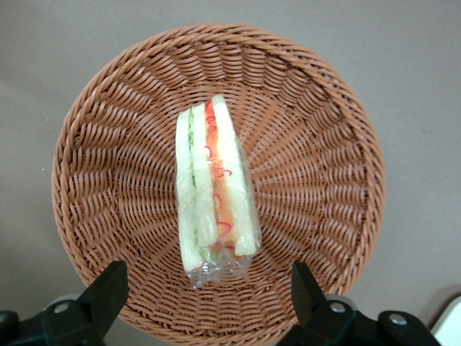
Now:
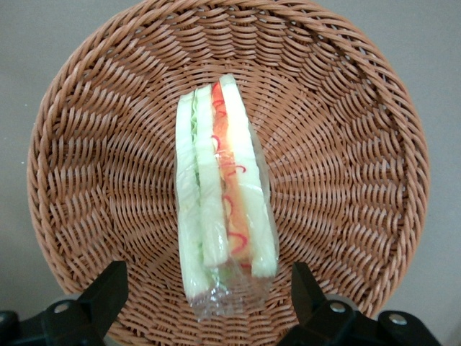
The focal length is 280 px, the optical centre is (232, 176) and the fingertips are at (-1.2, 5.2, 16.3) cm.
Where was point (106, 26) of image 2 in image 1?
[119, 57]
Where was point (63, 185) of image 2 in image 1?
[81, 188]
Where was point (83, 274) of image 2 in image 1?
[97, 264]
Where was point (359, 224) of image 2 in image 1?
[332, 219]
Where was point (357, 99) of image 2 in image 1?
[326, 115]
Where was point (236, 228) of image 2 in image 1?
[223, 218]
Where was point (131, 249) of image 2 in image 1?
[137, 243]
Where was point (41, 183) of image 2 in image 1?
[63, 186]
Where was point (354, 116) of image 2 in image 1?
[325, 128]
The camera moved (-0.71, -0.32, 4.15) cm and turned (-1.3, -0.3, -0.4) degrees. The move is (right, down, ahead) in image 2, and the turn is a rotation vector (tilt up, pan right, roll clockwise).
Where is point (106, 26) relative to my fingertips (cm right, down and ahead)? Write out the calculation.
Same point in image 1: (119, 57)
Lens distortion: small
With the camera's turn undone = (119, 57) rotated by (1.3, 0.3, 0.4) degrees = (120, 49)
Parallax in y = 49 - 26 = 23 px
Pixels from centre = 49 - 176 = -127 px
Depth = (focal length * move down - pixels from centre * move ahead) / parallax = (280 * (-0.32) - (-127) * 4.15) / 23 = (-89.6 - (-527.05)) / 23 = 437.45 / 23 = 19.0 cm
Right of the camera = (x - centre x) * depth / focal length = (106 - 232) * 19.0 / 280 = -8.6 cm
Down from the camera = (y - centre y) * depth / focal length = (26 - 176) * 19.0 / 280 = -10.2 cm
Offset = (right, down, depth) - fingertips = (-8.6, -10.2, 19.0) - (-1.2, 5.2, 16.3) = (-7.4, -15.4, 2.7) cm
Would closing now pinch that exact spot? no
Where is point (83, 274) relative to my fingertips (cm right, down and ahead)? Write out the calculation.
Same point in image 1: (97, 264)
Lens distortion: small
With the camera's turn undone = (97, 264) rotated by (1.3, 0.3, 0.4) degrees = (99, 256)
Parallax in y = 256 - 274 = -18 px
Pixels from centre = 256 - 176 = 80 px
Depth = (focal length * move down - pixels from centre * move ahead) / parallax = (280 * (-0.32) - 80 * 4.15) / (-18) = (-89.6 - 332) / (-18) = -421.6 / (-18) = 23.4 cm
Right of the camera = (x - centre x) * depth / focal length = (83 - 232) * 23.4 / 280 = -12.5 cm
Down from the camera = (y - centre y) * depth / focal length = (274 - 176) * 23.4 / 280 = 8.2 cm
Offset = (right, down, depth) - fingertips = (-12.5, 8.2, 23.4) - (-1.2, 5.2, 16.3) = (-11.3, 3.0, 7.1) cm
Would closing now pinch that exact spot? no
